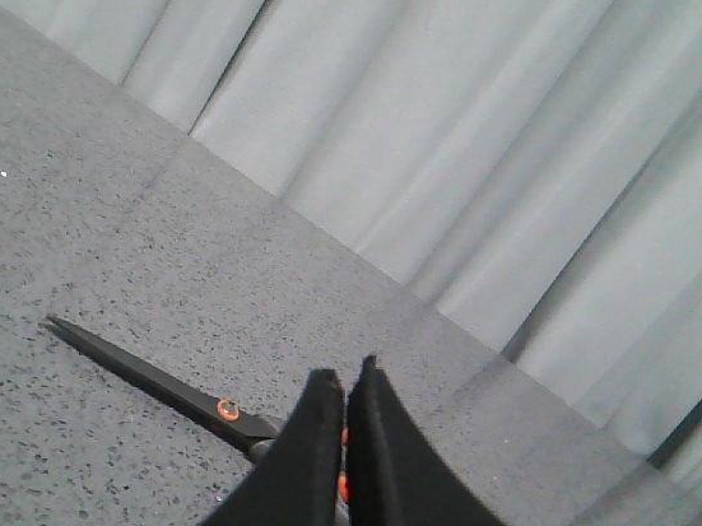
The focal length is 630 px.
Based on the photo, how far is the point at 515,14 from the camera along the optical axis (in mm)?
551

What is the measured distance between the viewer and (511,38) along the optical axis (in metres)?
0.551

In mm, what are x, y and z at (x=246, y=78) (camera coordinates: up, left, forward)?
(162, 92, 545)

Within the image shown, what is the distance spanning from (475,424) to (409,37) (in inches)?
13.65

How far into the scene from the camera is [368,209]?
0.610m

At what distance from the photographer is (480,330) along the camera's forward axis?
66.4 centimetres

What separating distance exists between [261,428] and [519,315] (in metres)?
0.445

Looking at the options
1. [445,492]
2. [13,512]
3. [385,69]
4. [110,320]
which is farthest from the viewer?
[385,69]

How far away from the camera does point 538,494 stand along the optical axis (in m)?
0.441

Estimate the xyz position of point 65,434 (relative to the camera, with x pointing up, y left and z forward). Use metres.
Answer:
(-0.057, 0.096, 0.215)

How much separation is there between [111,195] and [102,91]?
18.1 centimetres

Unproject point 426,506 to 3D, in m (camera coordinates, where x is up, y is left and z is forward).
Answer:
(-0.028, -0.009, 0.073)

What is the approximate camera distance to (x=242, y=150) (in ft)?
1.882

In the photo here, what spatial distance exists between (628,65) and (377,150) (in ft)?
0.800

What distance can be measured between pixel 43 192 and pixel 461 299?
0.425 meters

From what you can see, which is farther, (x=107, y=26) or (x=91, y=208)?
(x=107, y=26)

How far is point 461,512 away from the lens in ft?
0.237

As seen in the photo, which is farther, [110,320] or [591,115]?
[591,115]

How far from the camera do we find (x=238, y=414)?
0.275m

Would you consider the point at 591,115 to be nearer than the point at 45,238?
No

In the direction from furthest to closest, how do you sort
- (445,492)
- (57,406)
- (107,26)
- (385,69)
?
(385,69)
(107,26)
(57,406)
(445,492)

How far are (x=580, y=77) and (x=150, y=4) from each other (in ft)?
1.301

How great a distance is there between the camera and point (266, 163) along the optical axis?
0.580 metres
